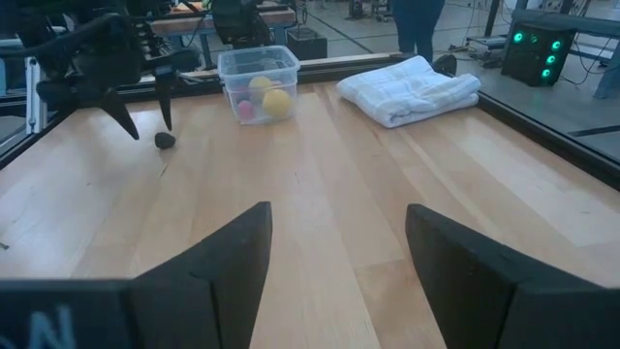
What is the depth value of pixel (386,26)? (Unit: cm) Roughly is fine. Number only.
474
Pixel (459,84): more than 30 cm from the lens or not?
Yes
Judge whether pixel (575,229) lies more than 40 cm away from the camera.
No
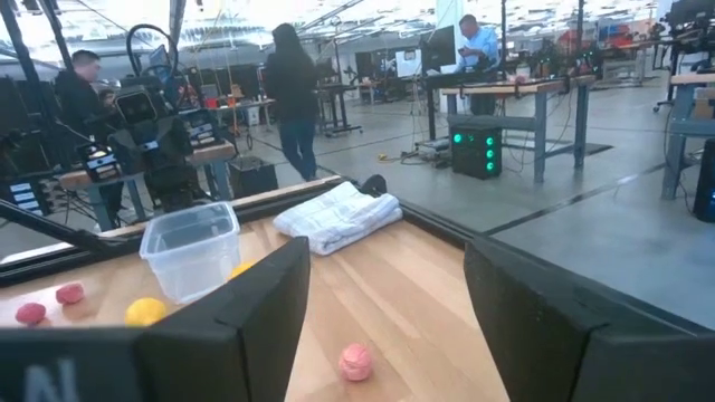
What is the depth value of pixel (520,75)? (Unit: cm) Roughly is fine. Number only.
326
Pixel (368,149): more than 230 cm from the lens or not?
Yes
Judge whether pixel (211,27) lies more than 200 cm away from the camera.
Yes
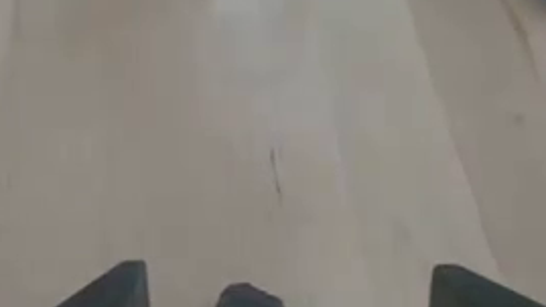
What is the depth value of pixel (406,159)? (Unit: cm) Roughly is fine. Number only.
27
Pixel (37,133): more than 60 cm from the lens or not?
No
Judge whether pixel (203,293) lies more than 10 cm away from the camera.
Yes
